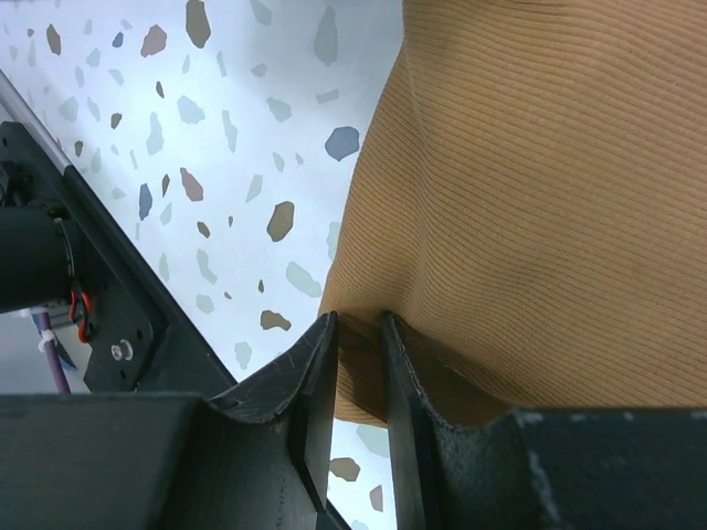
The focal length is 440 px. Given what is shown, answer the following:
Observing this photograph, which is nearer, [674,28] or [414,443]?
[414,443]

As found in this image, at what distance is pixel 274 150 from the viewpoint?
0.182 meters

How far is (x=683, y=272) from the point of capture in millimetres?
106

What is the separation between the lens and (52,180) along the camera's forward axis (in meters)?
0.276

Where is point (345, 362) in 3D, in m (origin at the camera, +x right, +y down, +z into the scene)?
(-0.006, 0.032, 0.153)

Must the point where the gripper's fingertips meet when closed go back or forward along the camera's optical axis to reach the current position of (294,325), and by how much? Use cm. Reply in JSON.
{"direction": "forward", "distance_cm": 4.6}

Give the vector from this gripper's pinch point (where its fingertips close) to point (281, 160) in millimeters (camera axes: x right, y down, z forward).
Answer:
(-33, -64, 32)

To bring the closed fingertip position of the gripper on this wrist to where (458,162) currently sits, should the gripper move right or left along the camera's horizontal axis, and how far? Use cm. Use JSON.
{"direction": "right", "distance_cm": 2.9}

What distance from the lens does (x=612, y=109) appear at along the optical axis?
0.104m

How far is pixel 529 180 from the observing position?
0.115 meters

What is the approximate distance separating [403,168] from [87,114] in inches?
8.80

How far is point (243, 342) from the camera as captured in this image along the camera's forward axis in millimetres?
217

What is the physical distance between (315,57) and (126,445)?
0.529ft

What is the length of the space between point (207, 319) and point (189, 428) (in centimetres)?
20.4

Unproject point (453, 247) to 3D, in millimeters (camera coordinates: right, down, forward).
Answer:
(27, -7, 127)

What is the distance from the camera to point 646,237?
108 millimetres

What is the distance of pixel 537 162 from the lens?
0.113 m

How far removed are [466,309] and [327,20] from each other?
0.377 feet

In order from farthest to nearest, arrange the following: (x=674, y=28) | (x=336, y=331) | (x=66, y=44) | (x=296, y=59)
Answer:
1. (x=66, y=44)
2. (x=296, y=59)
3. (x=336, y=331)
4. (x=674, y=28)

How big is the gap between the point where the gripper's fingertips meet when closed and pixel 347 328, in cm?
0.4

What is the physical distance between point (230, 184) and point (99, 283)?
0.408ft

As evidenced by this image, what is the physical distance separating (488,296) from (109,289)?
22.8cm

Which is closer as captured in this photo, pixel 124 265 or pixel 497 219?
pixel 497 219

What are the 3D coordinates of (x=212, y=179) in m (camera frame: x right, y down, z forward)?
(-0.071, -0.044, 0.207)

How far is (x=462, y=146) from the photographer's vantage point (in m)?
0.121

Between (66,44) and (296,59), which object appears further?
(66,44)

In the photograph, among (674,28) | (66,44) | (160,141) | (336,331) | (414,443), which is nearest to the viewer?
(414,443)
